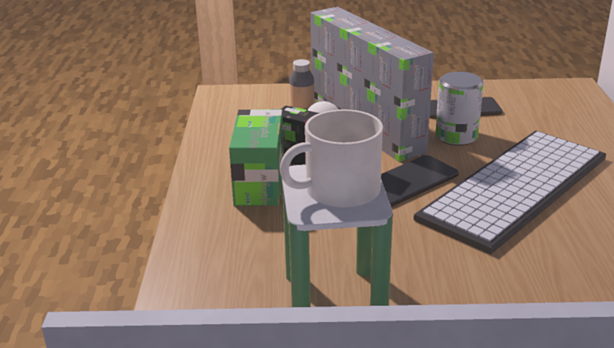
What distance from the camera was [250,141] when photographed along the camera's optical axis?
1.146m

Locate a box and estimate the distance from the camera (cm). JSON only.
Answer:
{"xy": [373, 77], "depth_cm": 128.4}

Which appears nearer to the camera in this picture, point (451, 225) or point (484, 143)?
point (451, 225)

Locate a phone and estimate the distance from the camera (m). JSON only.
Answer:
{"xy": [415, 178], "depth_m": 1.223}

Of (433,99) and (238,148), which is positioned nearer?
(238,148)

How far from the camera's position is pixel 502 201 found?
3.754ft

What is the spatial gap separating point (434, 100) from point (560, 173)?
33.9 centimetres

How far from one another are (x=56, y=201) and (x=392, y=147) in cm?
153.9

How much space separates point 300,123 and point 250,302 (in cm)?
36.3

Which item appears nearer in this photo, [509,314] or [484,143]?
[509,314]

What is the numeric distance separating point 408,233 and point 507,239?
5.43 inches

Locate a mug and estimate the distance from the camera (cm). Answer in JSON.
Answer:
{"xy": [339, 162], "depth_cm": 84.0}

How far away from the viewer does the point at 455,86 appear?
4.207 feet

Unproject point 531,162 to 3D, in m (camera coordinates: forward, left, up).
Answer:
(1.243, -0.362, 0.018)

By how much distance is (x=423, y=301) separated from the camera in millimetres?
974

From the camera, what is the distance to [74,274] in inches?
84.75

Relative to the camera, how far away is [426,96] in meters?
1.256

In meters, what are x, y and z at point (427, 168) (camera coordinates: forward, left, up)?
(1.251, -0.195, 0.009)

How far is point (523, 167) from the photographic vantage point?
1230 millimetres

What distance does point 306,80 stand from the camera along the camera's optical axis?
1.417 metres
